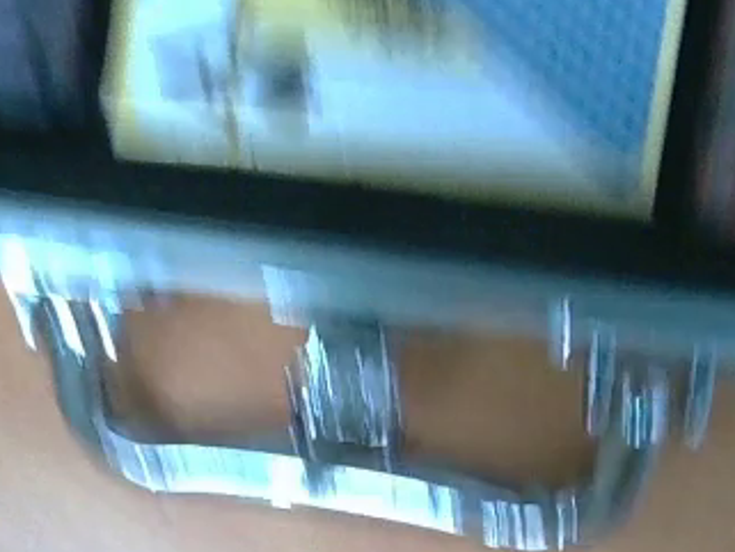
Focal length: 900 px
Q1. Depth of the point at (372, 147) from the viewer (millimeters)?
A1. 148 mm

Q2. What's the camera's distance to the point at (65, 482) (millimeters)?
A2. 174 mm

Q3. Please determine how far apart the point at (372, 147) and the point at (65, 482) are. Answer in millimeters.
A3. 91 mm

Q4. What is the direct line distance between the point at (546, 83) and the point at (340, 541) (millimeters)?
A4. 90 mm

